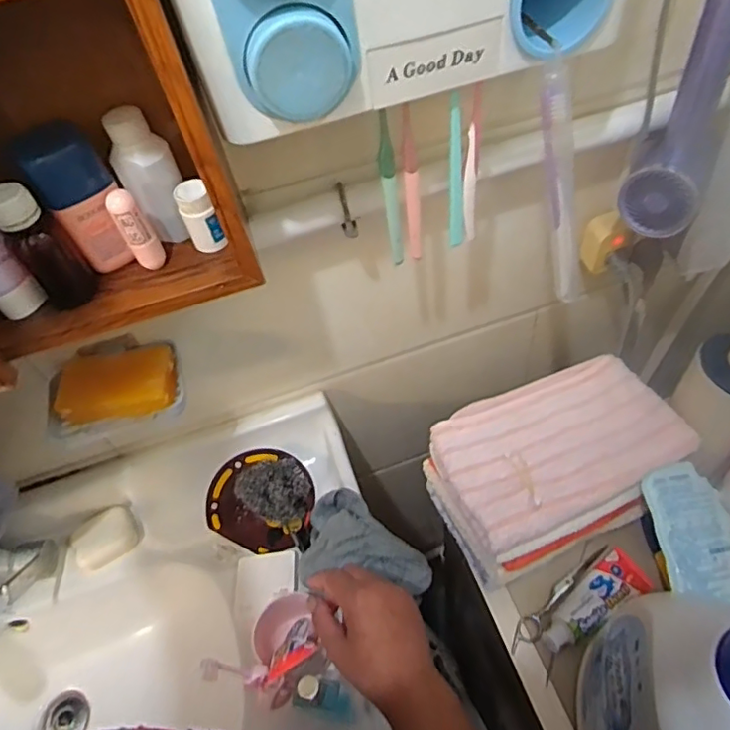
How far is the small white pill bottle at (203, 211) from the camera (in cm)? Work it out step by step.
Edge pixels: (184, 181), (214, 253)
Physical size ~ 6.2 cm
Apparent size = sqrt((214 - 184)**2 + (253 - 181)**2) = 78 px
Focal length ~ 570 px
Distance from the camera = focal length * physical size / apparent size = 570 * 6.2 / 78 = 45.3 cm
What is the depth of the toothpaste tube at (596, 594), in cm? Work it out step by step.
Edge pixels: (540, 641), (641, 568)
Physical size ~ 13.1 cm
Apparent size = sqrt((641 - 540)**2 + (641 - 568)**2) = 125 px
Distance from the camera = focal length * physical size / apparent size = 570 * 13.1 / 125 = 59.7 cm
